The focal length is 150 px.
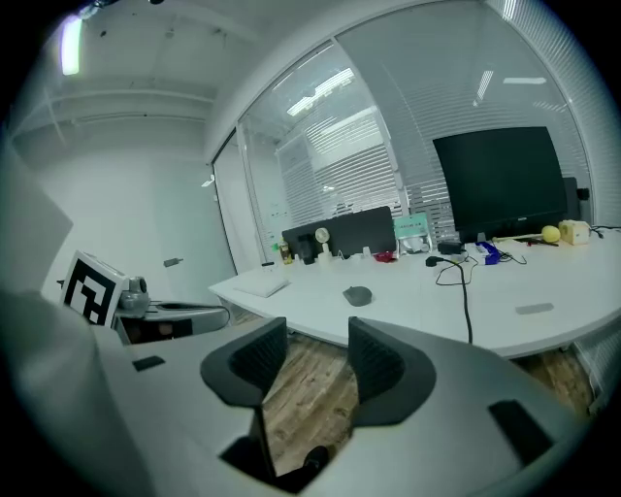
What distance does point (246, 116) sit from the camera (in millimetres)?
1212

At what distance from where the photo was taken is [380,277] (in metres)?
0.49

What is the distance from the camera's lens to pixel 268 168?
1.19 m

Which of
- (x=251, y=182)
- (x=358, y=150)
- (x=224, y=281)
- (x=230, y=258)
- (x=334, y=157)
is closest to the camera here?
(x=358, y=150)

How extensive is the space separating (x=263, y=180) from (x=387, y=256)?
1.21 meters

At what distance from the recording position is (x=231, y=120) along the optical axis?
1.26m

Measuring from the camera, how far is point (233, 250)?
2.00 meters

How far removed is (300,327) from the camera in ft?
1.11

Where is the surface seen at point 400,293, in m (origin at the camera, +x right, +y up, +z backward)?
(0.238, -0.129, -0.357)

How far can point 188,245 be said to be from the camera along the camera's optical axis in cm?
157.8

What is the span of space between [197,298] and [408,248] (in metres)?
2.28

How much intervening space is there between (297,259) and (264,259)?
0.50m

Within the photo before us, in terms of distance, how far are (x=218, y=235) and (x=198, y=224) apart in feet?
1.06

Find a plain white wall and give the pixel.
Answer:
(145, 205)

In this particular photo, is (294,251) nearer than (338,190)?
No

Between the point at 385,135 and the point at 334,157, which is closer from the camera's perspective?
the point at 385,135

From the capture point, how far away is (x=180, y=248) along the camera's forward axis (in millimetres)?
1500

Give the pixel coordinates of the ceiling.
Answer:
(145, 58)

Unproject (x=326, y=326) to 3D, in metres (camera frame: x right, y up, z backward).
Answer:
(0.031, -0.185, -0.312)
